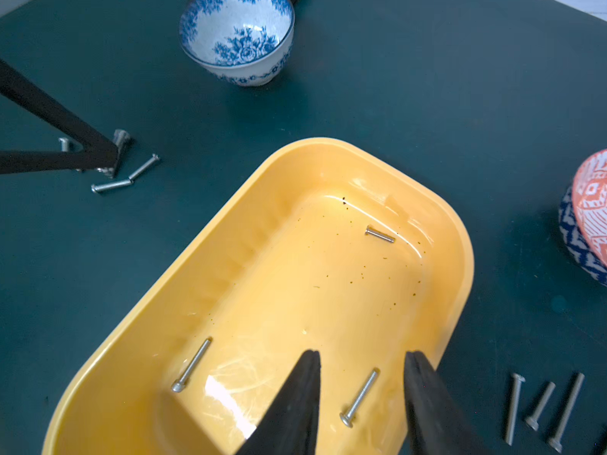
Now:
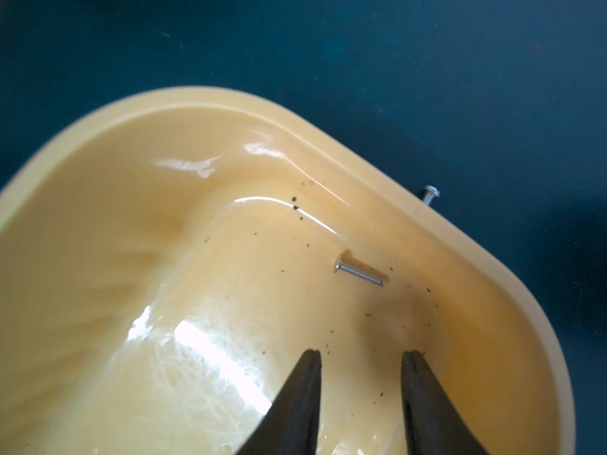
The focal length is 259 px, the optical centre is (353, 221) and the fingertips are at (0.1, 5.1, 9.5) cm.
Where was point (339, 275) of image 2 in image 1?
[367, 237]
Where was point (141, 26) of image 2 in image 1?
[271, 127]
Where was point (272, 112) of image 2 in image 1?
[345, 144]
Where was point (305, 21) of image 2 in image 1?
[347, 118]
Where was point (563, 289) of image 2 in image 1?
[508, 248]
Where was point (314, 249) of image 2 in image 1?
[354, 223]
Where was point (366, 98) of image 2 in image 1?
[380, 151]
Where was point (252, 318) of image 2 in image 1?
[321, 258]
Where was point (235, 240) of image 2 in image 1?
[313, 219]
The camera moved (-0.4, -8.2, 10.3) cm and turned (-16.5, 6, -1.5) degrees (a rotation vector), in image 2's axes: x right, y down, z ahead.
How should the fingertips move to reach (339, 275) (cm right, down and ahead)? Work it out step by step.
In image 1: (367, 237)
Lens distortion: small
Corrected for the turn = (367, 237) rotated by (16.5, -6, 1.5) degrees = (340, 161)
Disparity in y = 161 - 275 = -114 px
Pixels from centre = 161 - 221 = -60 px
Depth = (focal length * move down - pixels from centre * move ahead) / disparity = (259 * (-8.2) - (-60) * 10.3) / (-114) = (-2123.8 - (-618)) / (-114) = -1505.8 / (-114) = 13.2 cm
Right of the camera ~ -0.8 cm
Down from the camera ~ 2.6 cm
From the fingertips = (right, down, depth) - fingertips = (-0.8, 2.6, 13.2) - (0.1, 5.1, 9.5) = (-0.9, -2.5, 3.7) cm
Between the fingers? no
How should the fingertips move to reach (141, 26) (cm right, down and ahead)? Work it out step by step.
In image 1: (271, 127)
Lens distortion: small
Corrected for the turn = (271, 127) rotated by (16.5, -6, 1.5) degrees = (226, 19)
Disparity in x = 226 - 141 = 85 px
Pixels from centre = 226 - 353 = -127 px
Depth = (focal length * move right - pixels from centre * move ahead) / disparity = (259 * (-0.4) - (-127) * 10.3) / 85 = (-103.6 - (-1308.1)) / 85 = 1204.5 / 85 = 14.2 cm
Right of the camera ~ -11.8 cm
Down from the camera ~ -10.0 cm
From the fingertips = (right, down, depth) - fingertips = (-11.8, -10.0, 14.2) - (0.1, 5.1, 9.5) = (-11.9, -15.1, 4.7) cm
Between the fingers? no
